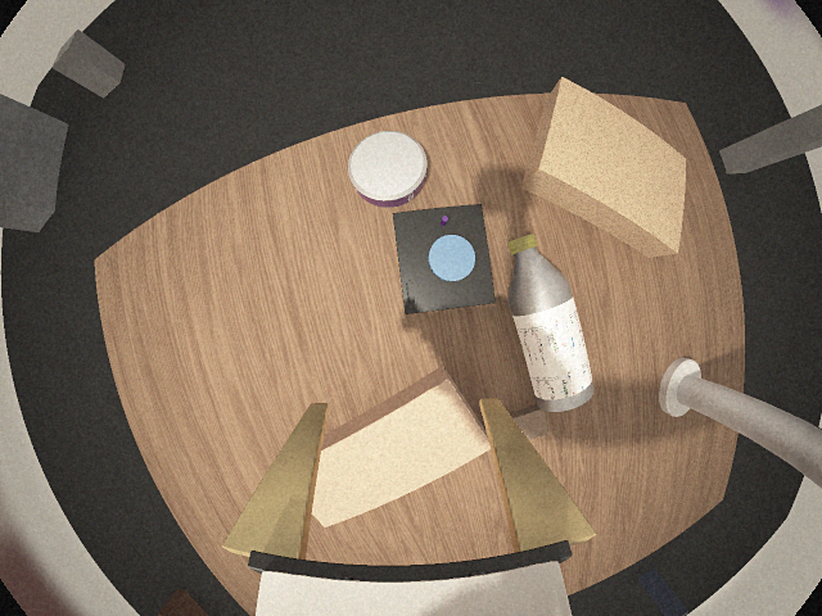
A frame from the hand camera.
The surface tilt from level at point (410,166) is 0 deg.
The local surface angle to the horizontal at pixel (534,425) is 0 deg.
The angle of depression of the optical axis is 87 deg.
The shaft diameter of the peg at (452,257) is 4.8 cm.
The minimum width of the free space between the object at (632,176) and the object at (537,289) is 6.1 cm.
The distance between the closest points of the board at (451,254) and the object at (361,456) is 6.3 cm.
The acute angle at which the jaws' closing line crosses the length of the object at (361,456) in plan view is 32 deg.
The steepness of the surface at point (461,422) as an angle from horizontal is 0 deg.
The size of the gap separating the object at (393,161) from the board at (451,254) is 1.0 cm.
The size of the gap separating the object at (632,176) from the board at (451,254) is 6.0 cm.
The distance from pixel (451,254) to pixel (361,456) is 22.7 cm.
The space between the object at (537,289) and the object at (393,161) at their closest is 10.9 cm.
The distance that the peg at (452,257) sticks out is 1.1 cm.
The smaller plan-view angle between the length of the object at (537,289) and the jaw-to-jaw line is 72 deg.
